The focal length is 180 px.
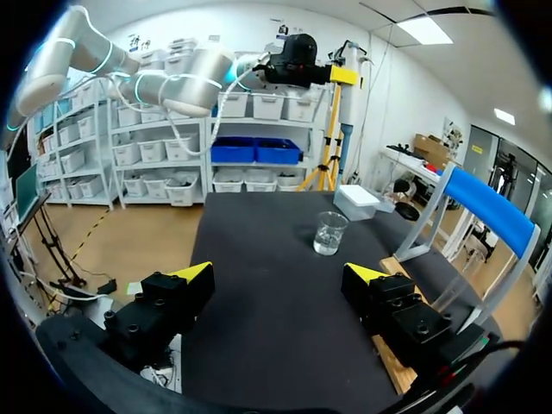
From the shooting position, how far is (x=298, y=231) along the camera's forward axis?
1.525 ft

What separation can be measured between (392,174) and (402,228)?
106.77 inches

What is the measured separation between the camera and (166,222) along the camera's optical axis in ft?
5.208

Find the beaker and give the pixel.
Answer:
(329, 234)

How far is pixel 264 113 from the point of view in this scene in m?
1.473

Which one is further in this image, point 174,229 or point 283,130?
point 283,130

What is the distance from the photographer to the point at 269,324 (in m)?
0.239

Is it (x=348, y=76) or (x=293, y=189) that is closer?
(x=348, y=76)

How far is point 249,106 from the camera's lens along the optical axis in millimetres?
1572

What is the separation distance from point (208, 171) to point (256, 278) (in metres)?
1.586

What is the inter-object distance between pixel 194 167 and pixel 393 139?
9.802 ft

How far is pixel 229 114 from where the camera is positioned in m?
1.443

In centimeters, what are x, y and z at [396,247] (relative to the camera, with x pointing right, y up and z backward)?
(32.9, -12.9, -42.7)

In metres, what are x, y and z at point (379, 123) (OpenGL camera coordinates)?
(1.519, 1.191, -2.307)

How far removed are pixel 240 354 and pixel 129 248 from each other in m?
1.618

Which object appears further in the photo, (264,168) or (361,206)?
(264,168)

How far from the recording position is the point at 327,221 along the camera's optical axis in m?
0.395

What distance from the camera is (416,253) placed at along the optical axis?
0.385 metres
